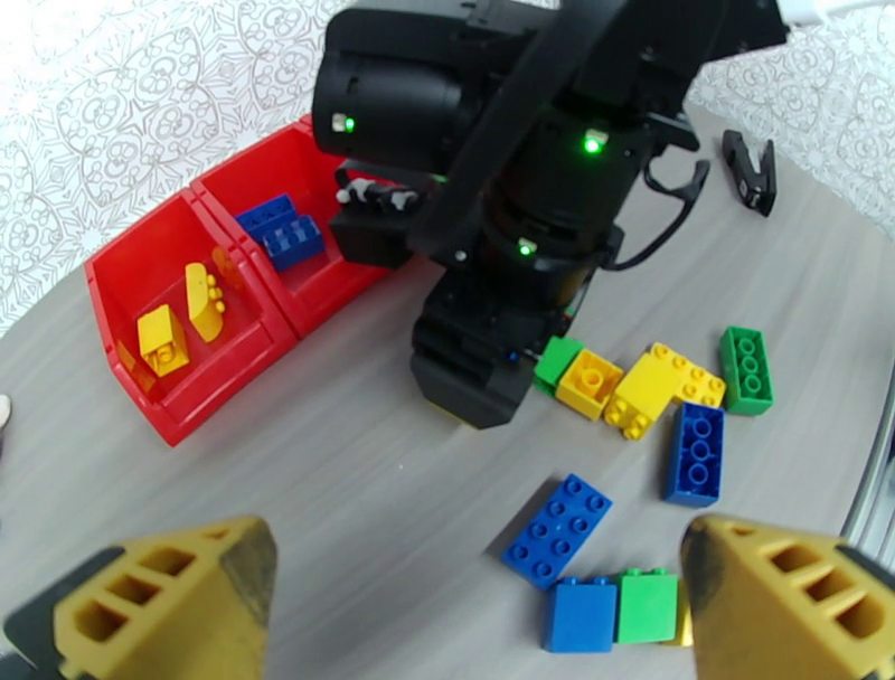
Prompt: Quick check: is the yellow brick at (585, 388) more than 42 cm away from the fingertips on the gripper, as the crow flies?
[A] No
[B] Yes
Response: A

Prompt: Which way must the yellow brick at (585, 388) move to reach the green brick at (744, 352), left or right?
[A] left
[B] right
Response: B

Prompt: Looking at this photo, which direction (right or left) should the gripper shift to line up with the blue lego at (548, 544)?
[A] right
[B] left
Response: A

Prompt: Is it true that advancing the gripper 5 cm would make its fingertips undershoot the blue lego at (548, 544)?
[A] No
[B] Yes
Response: B

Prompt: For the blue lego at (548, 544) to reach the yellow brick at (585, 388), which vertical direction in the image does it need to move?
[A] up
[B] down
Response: A

